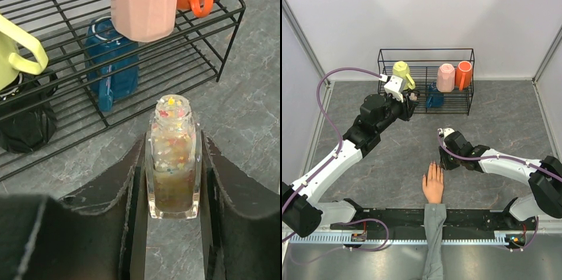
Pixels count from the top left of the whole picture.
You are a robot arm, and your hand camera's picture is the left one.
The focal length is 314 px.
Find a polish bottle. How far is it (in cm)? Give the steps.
Location: (173, 164)
Edge pixels: (172, 218), (175, 94)
Size in pixels = √((175 − 172)² + (218 − 94)²) = 124 px
Actual size ≈ 5.1 cm
Distance = focal length × actual size / size in pixels = 314 × 5.1 / 124 = 12.9 cm
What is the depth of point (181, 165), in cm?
11.9
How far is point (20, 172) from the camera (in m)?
0.427
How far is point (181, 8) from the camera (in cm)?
44.1
